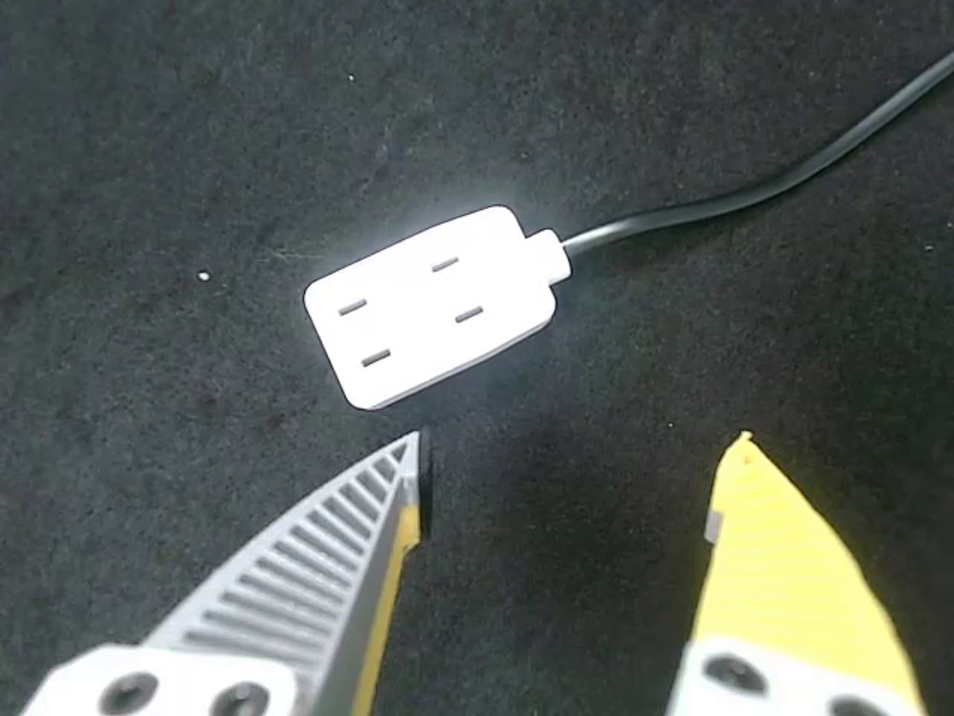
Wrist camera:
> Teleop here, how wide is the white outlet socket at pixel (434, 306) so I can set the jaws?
31 mm
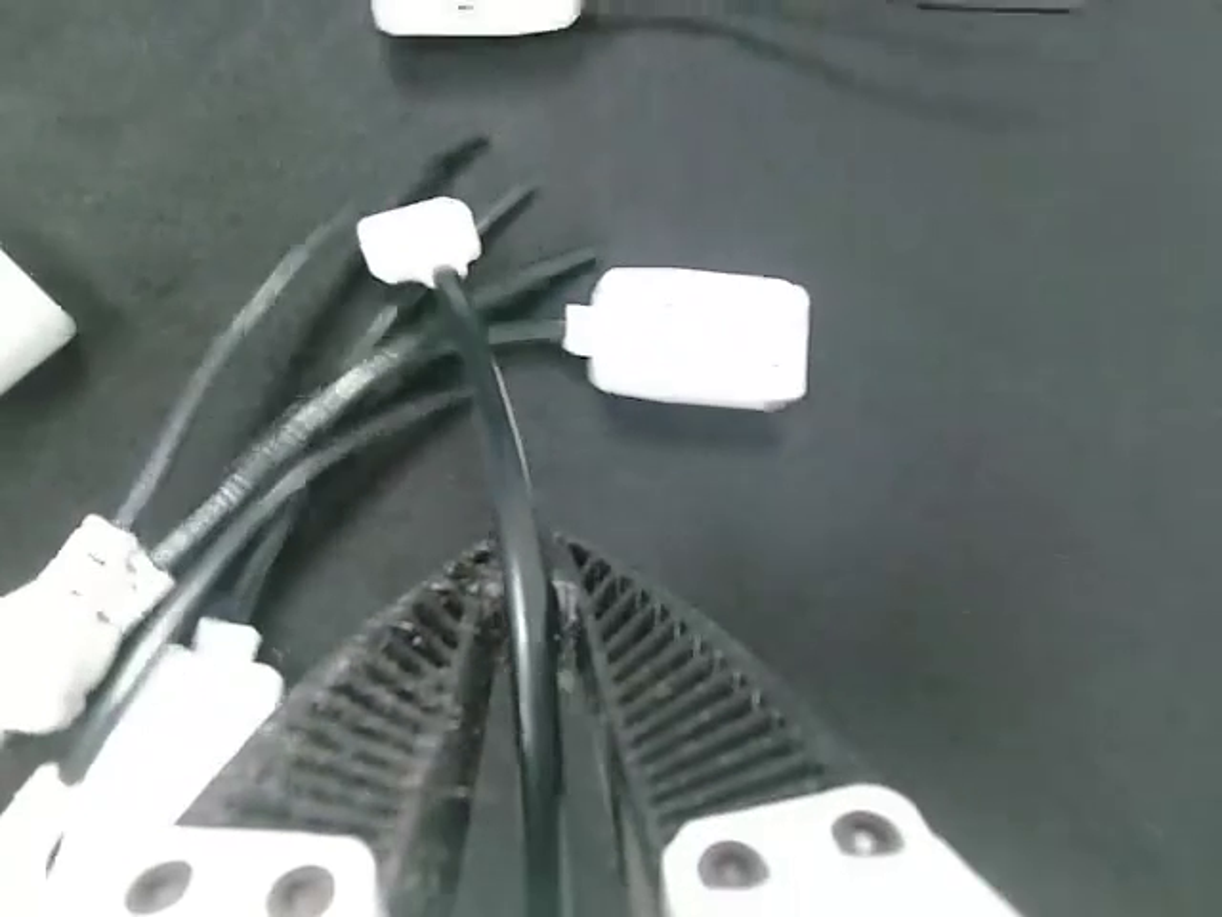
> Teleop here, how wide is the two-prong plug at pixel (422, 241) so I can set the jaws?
26 mm
